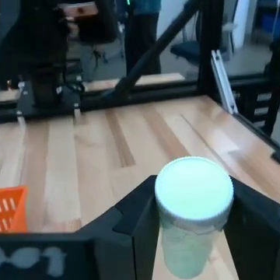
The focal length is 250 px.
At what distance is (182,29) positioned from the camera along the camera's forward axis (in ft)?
1.68

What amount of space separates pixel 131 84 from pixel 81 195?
0.29m

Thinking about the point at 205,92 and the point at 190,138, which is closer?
the point at 190,138

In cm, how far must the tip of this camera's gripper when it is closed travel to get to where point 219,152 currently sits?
31.9

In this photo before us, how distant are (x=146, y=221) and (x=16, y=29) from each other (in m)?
0.18

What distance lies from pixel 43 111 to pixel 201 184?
0.49 metres

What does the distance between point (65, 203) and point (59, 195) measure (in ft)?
0.06

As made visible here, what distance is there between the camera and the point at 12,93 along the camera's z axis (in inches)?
26.16

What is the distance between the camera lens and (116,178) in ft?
1.21

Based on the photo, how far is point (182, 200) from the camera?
0.264 feet

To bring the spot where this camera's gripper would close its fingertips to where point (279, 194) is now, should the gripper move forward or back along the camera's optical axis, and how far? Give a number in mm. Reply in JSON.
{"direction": "forward", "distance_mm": 209}

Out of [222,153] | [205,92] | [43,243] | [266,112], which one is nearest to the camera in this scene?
[43,243]

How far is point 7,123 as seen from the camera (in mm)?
530

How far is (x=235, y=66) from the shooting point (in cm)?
331.9

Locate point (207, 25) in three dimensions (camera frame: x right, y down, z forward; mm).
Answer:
(146, -246, 527)

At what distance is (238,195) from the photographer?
0.261 ft

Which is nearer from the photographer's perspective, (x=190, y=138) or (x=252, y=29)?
(x=190, y=138)

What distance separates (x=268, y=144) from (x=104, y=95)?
34.9 centimetres

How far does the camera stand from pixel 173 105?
570 millimetres

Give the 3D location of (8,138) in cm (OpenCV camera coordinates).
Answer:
(-23.3, -0.2, 47.9)

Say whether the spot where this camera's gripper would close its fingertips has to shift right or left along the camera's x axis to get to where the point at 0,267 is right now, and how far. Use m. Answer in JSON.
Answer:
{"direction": "left", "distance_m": 0.043}

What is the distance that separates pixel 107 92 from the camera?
56.8 cm

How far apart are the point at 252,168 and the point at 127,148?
0.20 meters

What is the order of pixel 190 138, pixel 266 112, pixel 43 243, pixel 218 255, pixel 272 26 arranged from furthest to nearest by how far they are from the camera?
pixel 272 26 → pixel 266 112 → pixel 190 138 → pixel 218 255 → pixel 43 243

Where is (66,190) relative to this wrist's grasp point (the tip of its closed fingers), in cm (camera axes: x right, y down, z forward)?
(-12.1, 4.9, 24.5)

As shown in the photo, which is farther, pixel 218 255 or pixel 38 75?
pixel 38 75

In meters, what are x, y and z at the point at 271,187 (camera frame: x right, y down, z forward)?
(0.183, 0.066, 0.329)
